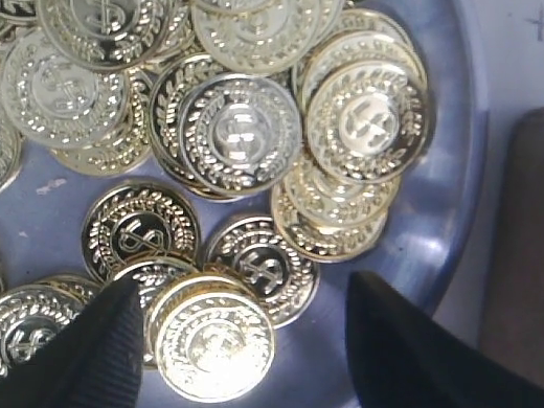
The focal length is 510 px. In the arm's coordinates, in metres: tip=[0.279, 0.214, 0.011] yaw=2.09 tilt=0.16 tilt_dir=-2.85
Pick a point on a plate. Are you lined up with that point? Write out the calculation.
Plate: pixel (306, 394)
Going straight down, the gripper lands at: (236, 268)
Error right in the picture ≈ 0.021 m
Error up in the picture ≈ -0.036 m
Picture right, in the arm's axes = (cos(yaw), sin(yaw)) = (cos(2.09), sin(2.09)) = (-0.496, 0.868)
Picture up, in the arm's axes = (-sin(yaw), cos(yaw)) = (-0.868, -0.496)
Move = error right × picture right + error up × picture up = 0.021 × (-0.496, 0.868) + (-0.036) × (-0.868, -0.496) = (0.021, 0.036) m
Target = tip + move = (0.279, 0.214) + (0.021, 0.036) = (0.300, 0.250) m
Distance to move = √(0.021² + 0.036²) = 0.042 m
Lined up (within 0.02 m)? 0.042 ≥ 0.02, so no
